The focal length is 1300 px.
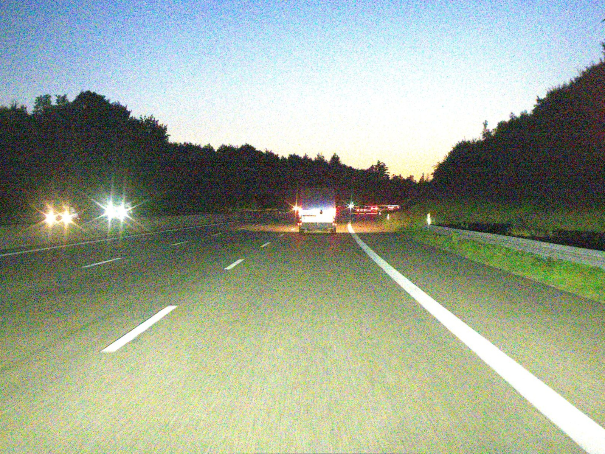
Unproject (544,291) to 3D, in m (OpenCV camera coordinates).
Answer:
(4.42, 1.17, 23.62)

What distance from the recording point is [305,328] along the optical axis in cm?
1617

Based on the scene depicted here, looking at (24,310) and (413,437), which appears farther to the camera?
(24,310)

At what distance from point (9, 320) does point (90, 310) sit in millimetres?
1733

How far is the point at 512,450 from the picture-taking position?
323 inches

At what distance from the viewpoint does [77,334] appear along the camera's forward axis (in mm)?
15268

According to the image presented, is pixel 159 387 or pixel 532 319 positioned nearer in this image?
pixel 159 387

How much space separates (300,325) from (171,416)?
732cm

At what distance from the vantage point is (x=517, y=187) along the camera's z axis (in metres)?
79.4

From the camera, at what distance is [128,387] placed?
10846mm

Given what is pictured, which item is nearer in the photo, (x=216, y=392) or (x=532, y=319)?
(x=216, y=392)

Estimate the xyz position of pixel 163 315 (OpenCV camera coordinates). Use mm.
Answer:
(-1911, 1209, 17866)

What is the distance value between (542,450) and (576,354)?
18.3 ft

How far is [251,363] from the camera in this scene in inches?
494

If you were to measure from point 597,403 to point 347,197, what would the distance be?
191ft

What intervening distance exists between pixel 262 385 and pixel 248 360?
5.89 feet

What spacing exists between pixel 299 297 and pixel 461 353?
819cm

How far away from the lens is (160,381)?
36.7 ft

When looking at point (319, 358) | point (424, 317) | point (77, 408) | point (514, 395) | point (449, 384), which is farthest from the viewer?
point (424, 317)

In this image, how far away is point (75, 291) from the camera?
22.6 meters

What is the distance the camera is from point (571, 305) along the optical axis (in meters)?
20.3

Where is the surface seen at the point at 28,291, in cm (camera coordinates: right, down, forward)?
(-470, 111, 2230)

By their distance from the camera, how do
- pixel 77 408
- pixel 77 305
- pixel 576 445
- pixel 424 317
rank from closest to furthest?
pixel 576 445 → pixel 77 408 → pixel 424 317 → pixel 77 305
